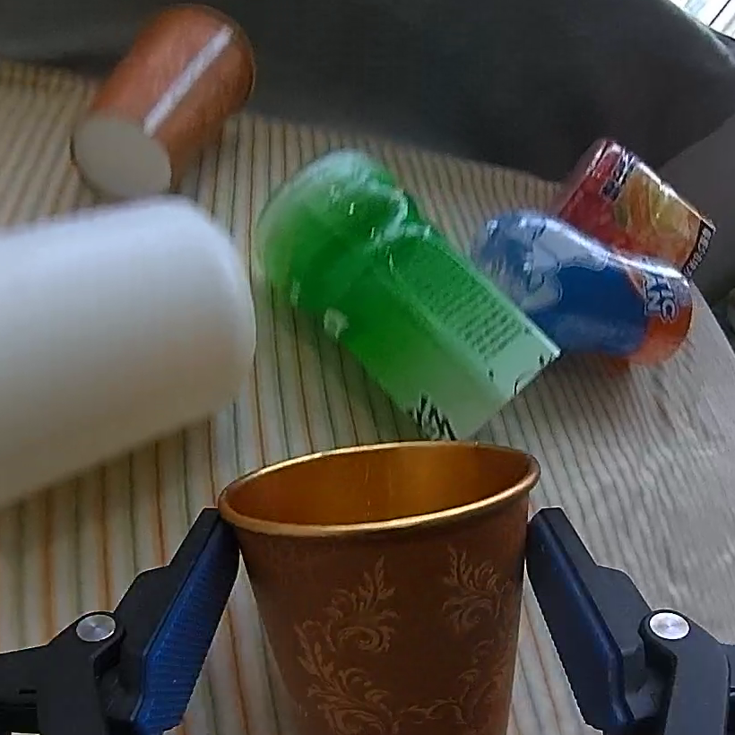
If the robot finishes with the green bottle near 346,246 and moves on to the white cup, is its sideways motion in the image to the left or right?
left
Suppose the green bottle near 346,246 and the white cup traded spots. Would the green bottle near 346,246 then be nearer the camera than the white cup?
yes
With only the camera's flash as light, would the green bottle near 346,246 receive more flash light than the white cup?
no
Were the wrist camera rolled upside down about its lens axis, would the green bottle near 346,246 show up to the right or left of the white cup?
left
